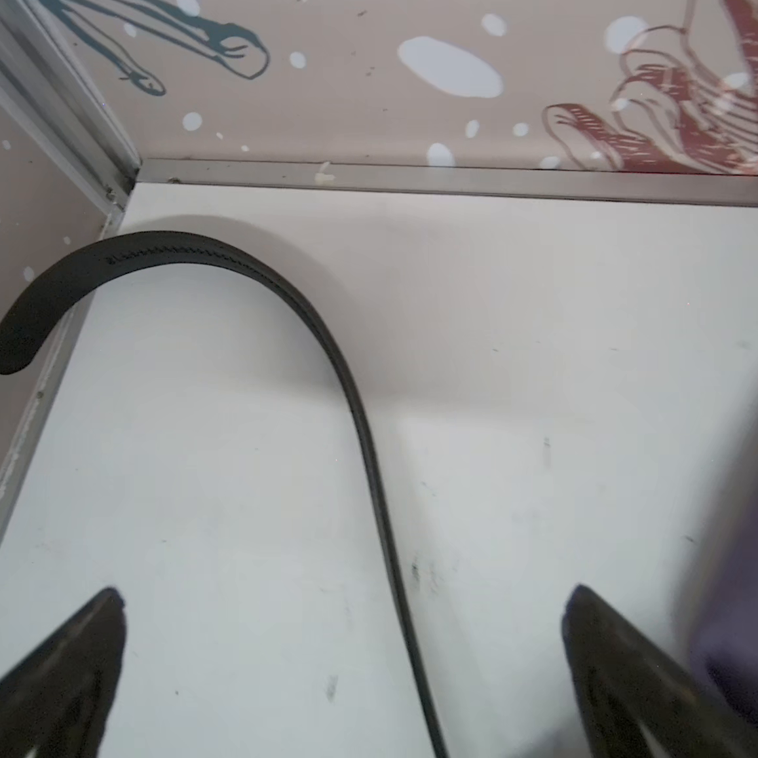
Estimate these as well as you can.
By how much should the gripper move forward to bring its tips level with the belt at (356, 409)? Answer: Around 0.143 m
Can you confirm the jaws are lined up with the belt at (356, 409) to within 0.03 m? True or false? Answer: False
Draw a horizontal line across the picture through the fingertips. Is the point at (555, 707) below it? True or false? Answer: True
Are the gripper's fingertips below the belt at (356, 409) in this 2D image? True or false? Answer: True
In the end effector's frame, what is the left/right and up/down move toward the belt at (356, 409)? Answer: Right: 0.008 m; down: 0.046 m
